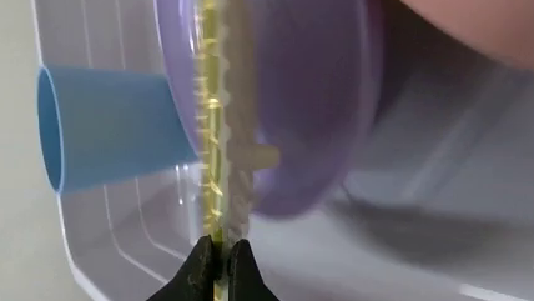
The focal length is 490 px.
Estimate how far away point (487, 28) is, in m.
0.117
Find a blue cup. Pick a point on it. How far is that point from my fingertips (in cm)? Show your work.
Where the fingertips would meet: at (225, 248), depth: about 14.9 cm
Blue cup: at (110, 125), depth: about 30.9 cm
Ahead = object depth - fingertip depth = 30.9 - 14.9 = 16.0 cm
Right of the fingertips: about -7.9 cm
Down from the fingertips: about -5.7 cm
Straight-line distance = sqrt(ahead^2 + right^2 + down^2) = sqrt(16.0^2 + (-7.9)^2 + (-5.7)^2) = 18.7 cm
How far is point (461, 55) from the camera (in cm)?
19.3
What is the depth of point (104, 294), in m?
0.336
